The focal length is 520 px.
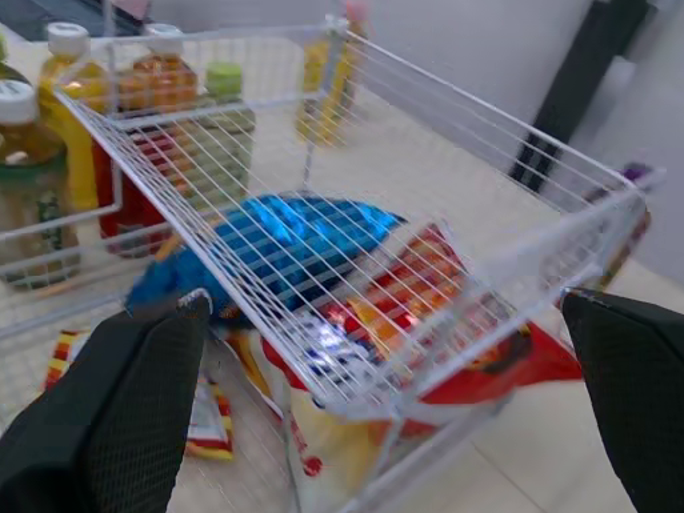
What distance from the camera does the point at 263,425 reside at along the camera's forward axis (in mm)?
344

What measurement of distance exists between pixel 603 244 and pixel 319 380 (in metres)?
0.170

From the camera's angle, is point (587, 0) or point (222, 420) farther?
point (587, 0)

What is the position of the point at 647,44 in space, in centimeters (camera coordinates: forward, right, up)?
(70.2, 42.0, 29.2)

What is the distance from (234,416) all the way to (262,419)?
0.019 m

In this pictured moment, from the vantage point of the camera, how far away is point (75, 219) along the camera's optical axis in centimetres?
39.9

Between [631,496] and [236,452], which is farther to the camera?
[236,452]

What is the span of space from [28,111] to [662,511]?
0.401 m

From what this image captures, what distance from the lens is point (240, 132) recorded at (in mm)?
447

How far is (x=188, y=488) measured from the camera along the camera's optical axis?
308mm

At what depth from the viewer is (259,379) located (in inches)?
13.12

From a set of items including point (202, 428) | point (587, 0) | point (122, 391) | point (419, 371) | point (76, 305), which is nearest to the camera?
point (122, 391)

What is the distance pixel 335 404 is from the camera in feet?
0.554

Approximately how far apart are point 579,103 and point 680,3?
0.173 meters

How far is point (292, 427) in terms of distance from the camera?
29.1 cm

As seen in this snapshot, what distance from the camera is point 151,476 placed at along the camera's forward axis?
0.073m

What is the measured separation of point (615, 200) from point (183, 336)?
210 mm

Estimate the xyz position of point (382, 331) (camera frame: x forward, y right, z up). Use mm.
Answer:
(288, 22, -41)

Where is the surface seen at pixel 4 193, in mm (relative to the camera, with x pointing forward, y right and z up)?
(358, -232, 43)

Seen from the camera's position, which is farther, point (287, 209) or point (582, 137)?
point (582, 137)

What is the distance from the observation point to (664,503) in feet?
0.236

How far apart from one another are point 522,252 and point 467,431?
225 mm

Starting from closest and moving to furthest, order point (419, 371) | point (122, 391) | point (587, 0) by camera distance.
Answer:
1. point (122, 391)
2. point (419, 371)
3. point (587, 0)
